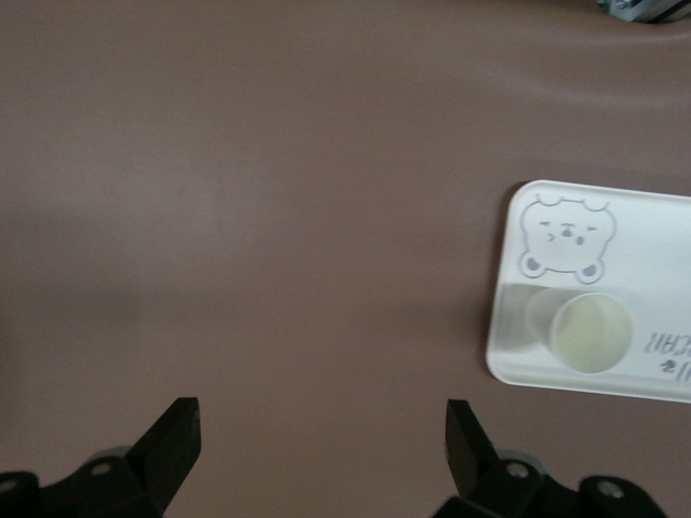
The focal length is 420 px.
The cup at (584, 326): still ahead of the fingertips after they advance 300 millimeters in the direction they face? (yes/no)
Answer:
No
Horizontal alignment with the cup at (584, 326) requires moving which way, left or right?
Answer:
right
